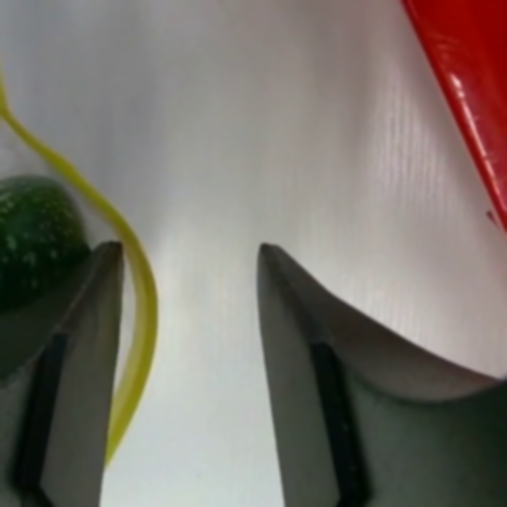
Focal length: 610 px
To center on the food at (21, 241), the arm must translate left.
